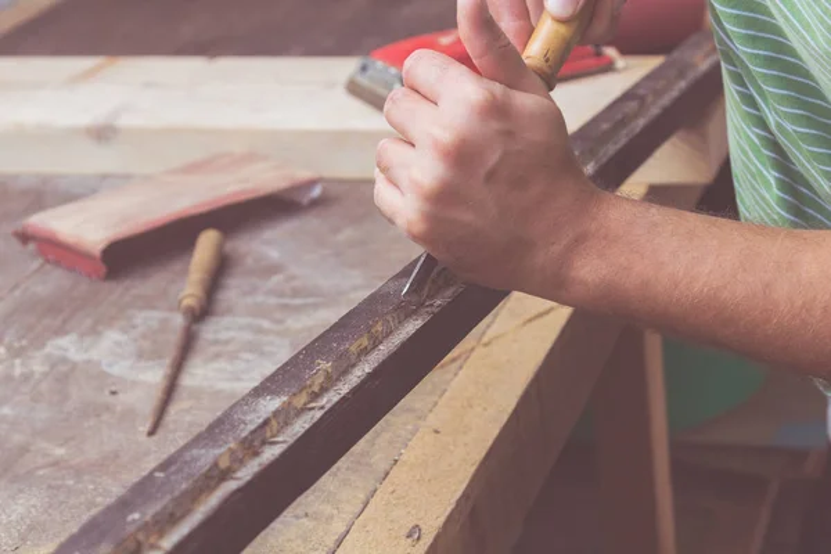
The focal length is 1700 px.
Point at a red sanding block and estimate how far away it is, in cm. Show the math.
Pixel: (158, 205)
Edges: (22, 241), (316, 175)
Size in the image = √((316 − 22)² + (241 − 175)²) = 301 px
Actual size ≈ 25.9 cm
Distance from the camera = focal length × actual size / size in the image = 1700 × 25.9 / 301 = 146.3 cm
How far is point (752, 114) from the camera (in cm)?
130.9
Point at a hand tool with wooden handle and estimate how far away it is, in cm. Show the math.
Pixel: (189, 312)
Edges: (150, 434), (213, 229)
Size in the image = √((213 − 150)² + (434 − 229)²) = 214 px
Actual size ≈ 17.2 cm
Distance from the camera = focal length × actual size / size in the image = 1700 × 17.2 / 214 = 136.6 cm
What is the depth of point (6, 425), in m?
1.241
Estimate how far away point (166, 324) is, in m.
1.341
